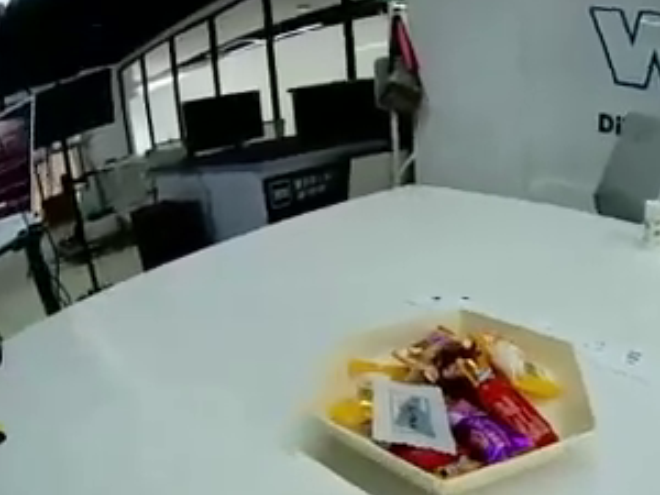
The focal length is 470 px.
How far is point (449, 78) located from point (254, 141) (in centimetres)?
133.0

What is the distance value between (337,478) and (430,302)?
0.925 feet

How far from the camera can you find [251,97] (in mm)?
3017

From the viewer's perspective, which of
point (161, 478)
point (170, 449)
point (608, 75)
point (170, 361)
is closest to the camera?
point (161, 478)

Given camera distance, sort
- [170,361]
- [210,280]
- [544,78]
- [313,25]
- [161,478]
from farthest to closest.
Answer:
1. [313,25]
2. [544,78]
3. [210,280]
4. [170,361]
5. [161,478]

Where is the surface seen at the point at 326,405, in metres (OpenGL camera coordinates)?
(-0.003, -0.110, -0.310)

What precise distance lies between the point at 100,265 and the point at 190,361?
3.648 metres

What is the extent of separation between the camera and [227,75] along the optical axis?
4870 millimetres

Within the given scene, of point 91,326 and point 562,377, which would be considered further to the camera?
point 91,326

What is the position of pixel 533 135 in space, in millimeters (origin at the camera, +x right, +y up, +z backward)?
(1123, 698, -2436)

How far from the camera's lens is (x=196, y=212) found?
2672 millimetres

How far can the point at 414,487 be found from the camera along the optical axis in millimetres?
257

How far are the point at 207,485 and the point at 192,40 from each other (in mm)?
5736

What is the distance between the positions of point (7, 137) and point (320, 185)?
6.039 ft

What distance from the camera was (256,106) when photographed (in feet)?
10.027

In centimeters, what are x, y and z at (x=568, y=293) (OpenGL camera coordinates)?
(29.0, -4.4, -51.4)

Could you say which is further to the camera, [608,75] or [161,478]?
[608,75]

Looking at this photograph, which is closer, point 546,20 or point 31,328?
point 31,328

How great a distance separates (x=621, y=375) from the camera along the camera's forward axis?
1.133 ft

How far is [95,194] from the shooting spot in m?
4.397

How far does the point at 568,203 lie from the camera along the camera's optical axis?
95.16 inches

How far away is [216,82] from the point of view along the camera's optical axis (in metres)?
5.012

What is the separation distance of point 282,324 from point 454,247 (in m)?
0.331
